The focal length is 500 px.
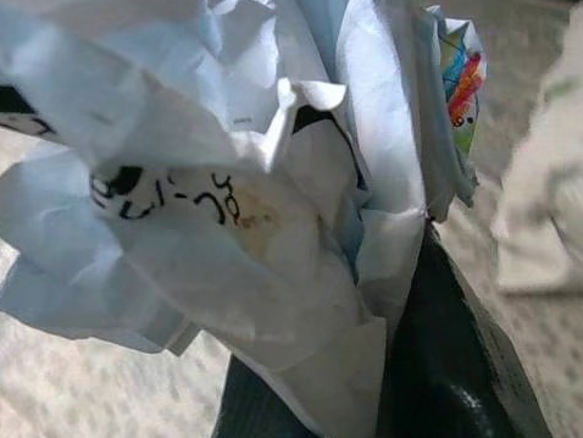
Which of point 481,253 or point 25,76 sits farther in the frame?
point 481,253

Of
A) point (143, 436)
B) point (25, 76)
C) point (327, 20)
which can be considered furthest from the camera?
point (143, 436)

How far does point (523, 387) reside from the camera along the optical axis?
0.061 meters

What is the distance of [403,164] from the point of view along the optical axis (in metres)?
0.064

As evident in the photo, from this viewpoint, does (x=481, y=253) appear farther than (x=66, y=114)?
Yes

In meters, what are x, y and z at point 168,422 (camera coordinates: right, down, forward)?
(-0.081, 0.134, 0.334)

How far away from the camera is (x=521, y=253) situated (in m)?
0.371

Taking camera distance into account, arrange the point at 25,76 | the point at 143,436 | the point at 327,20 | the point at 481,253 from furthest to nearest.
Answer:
the point at 481,253, the point at 143,436, the point at 327,20, the point at 25,76

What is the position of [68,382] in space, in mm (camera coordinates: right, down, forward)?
(-167, 123, 384)

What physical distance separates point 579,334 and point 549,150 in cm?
13.2

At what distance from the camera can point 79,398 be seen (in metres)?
0.367

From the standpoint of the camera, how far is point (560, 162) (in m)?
0.344

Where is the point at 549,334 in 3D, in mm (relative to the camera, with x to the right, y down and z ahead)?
(175, 79, 331)

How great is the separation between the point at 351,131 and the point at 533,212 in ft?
1.127

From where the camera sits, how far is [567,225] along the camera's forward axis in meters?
0.344

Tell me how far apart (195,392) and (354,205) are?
319 millimetres

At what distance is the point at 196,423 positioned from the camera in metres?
0.328

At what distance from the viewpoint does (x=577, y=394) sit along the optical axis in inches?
11.46

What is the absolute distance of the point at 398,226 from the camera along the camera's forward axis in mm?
63

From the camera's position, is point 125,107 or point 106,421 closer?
point 125,107

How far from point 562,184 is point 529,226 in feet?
0.135
